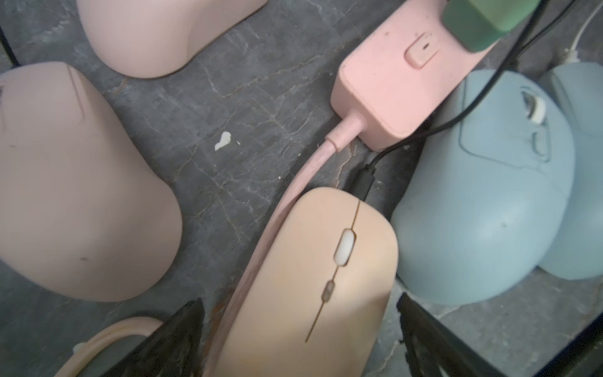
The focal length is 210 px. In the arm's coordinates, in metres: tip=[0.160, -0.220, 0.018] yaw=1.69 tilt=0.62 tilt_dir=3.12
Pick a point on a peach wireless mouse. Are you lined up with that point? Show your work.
Peach wireless mouse: pixel (319, 277)
Spot straight below the gripper: (299, 309)
Offset right in the picture ≈ 0.008 m
Offset up in the picture ≈ 0.015 m
Picture right, in the arm's axes = (cos(yaw), sin(yaw)) = (cos(1.69), sin(1.69)) = (-0.119, 0.993)
Picture up, in the arm's axes = (-sin(yaw), cos(yaw)) = (-0.993, -0.119)
Move = offset right × picture right + offset up × picture up = 0.008 × (-0.119, 0.993) + 0.015 × (-0.993, -0.119) = (-0.016, 0.006) m
New position = tip + move = (0.160, -0.220) + (-0.016, 0.006) = (0.144, -0.214) m
Distance to move = √((-0.016)² + 0.006²) = 0.017 m
Lined up (within 0.02 m)? 0.017 < 0.02, so yes
